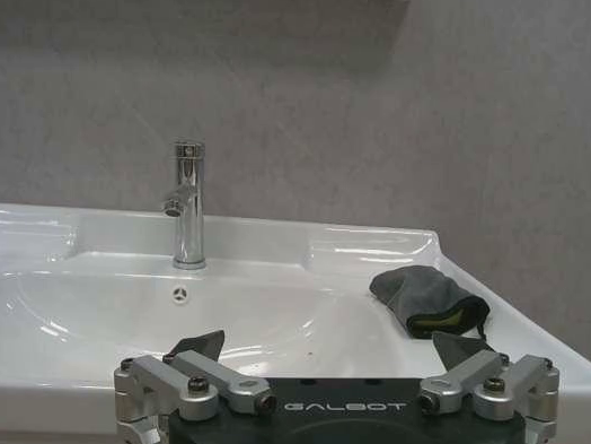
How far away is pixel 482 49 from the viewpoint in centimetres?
71.4

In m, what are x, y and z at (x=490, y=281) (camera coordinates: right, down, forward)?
(0.352, 0.108, 0.781)

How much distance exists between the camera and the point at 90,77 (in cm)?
70.8

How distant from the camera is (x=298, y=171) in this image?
741 millimetres

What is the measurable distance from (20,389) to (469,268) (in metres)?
0.691

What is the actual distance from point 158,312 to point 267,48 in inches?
17.27

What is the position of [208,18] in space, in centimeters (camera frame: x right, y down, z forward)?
(-13.5, -31.5, 69.7)

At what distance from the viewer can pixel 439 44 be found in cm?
71.1

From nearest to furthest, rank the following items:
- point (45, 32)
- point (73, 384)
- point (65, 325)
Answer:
point (73, 384) < point (65, 325) < point (45, 32)

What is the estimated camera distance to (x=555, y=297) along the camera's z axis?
0.790 m

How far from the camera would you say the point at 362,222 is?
0.758 meters

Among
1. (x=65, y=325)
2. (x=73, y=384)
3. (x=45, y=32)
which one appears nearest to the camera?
(x=73, y=384)

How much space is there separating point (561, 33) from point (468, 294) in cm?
51.1

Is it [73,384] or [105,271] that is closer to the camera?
[73,384]

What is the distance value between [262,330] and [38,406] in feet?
1.178

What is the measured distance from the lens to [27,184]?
0.735 m

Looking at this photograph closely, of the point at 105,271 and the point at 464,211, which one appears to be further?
the point at 464,211

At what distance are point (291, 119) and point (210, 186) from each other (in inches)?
6.86

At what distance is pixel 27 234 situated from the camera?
70.4 centimetres

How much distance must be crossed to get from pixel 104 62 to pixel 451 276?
620 mm

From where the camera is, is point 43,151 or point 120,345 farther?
point 43,151

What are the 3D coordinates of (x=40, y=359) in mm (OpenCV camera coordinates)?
(-330, 178, 569)

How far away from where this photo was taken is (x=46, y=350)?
1.913 feet
